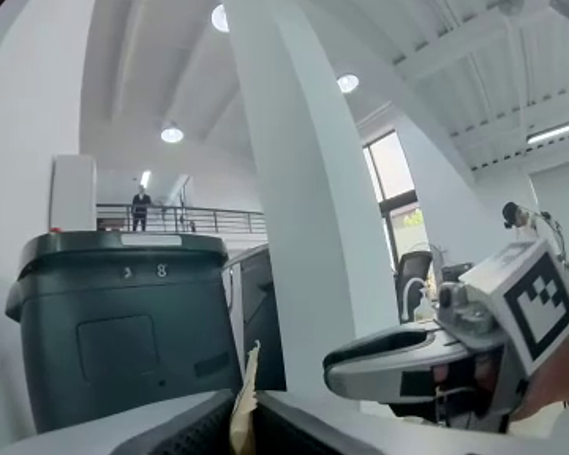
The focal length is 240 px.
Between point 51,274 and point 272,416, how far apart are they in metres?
0.514

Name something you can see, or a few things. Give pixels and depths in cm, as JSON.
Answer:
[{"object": "black bin", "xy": [125, 327], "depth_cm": 39.1}]

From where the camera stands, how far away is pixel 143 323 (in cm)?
42.2

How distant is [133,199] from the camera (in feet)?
17.243

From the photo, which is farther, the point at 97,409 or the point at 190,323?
the point at 190,323

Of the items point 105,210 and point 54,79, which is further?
point 105,210

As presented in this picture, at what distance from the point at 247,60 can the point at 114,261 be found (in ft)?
2.602

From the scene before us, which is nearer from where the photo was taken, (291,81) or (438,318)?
(438,318)

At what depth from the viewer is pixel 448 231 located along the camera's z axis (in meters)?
4.384

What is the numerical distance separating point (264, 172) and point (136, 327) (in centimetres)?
53.3

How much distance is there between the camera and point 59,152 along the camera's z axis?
1.212 m

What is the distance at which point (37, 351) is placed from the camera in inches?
10.37

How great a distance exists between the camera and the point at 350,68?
1.769 meters

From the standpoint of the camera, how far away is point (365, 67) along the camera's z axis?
1.770m

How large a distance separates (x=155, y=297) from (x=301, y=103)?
0.584 meters

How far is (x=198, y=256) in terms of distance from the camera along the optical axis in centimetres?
58.2

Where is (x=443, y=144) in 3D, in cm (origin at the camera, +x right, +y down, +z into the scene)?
(216.6, -117.2, 307.0)

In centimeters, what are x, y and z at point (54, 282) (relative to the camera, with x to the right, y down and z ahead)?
(-44.3, 8.9, 32.4)
